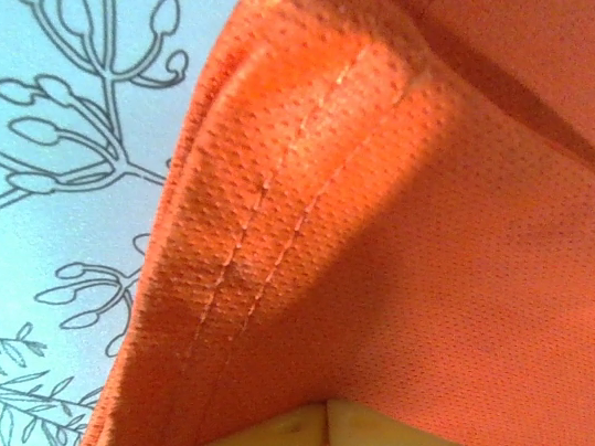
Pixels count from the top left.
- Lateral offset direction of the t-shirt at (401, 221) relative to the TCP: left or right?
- right
